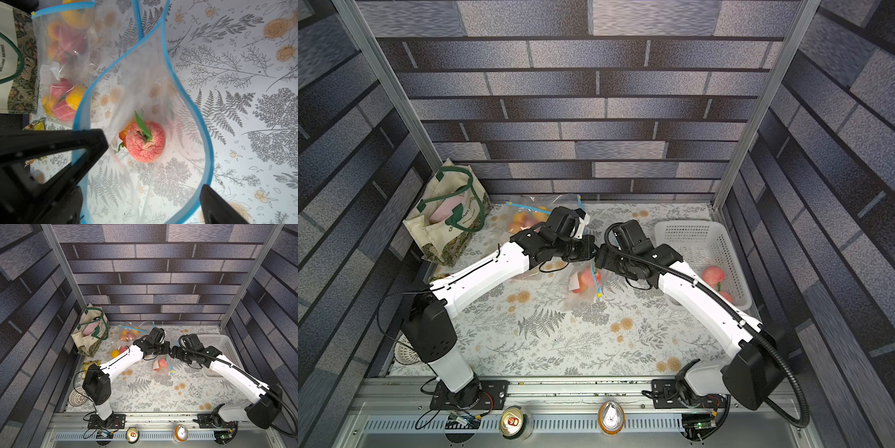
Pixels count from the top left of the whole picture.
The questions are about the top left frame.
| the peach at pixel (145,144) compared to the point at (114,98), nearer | The peach at pixel (145,144). |
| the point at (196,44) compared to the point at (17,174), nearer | The point at (17,174). |
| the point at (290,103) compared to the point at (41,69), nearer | The point at (290,103). |
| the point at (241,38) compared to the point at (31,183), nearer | The point at (31,183). |
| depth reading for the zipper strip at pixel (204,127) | 25.4 centimeters. |
